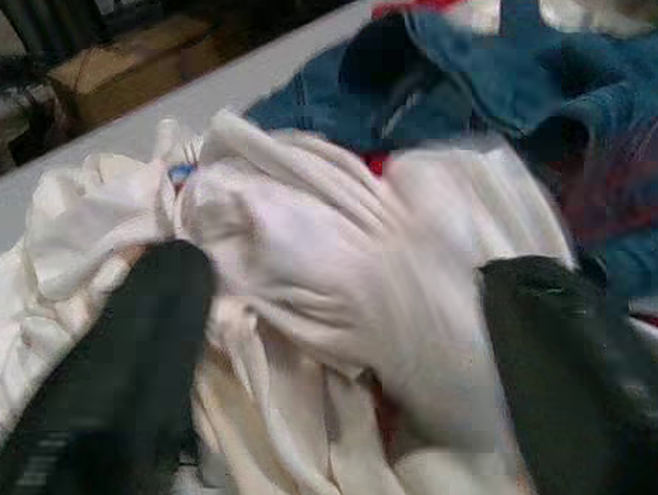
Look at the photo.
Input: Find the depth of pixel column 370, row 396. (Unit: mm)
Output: Looks like 248 millimetres.
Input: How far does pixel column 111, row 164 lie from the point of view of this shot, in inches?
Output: Estimated at 19 inches.
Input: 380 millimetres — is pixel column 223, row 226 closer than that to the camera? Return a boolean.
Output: true
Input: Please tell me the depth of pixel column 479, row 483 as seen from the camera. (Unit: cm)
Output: 20 centimetres.
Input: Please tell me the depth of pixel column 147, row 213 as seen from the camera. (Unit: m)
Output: The depth is 0.40 metres.
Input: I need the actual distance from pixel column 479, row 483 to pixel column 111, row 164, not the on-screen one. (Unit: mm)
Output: 388 millimetres or so.
